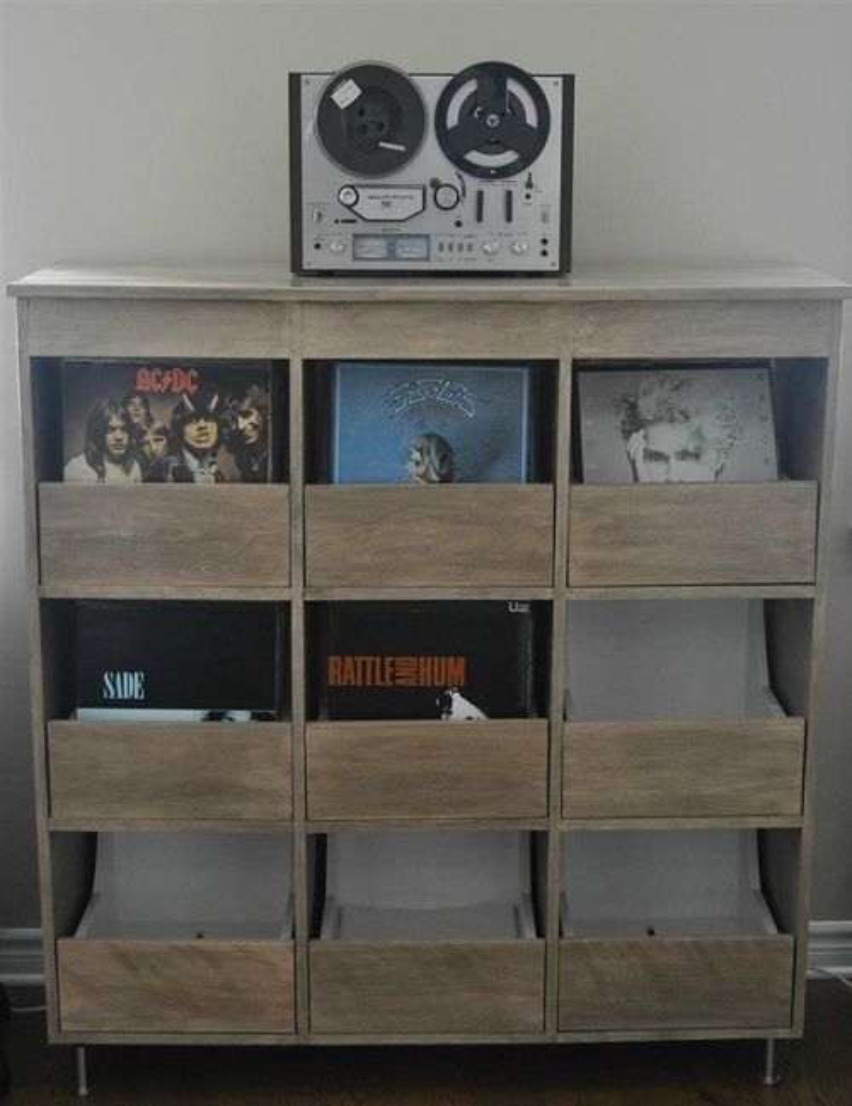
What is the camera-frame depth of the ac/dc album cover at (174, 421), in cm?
232.4
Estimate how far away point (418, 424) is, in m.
2.334
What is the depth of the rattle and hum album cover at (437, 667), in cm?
237.7
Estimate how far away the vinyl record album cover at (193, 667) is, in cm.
237.7
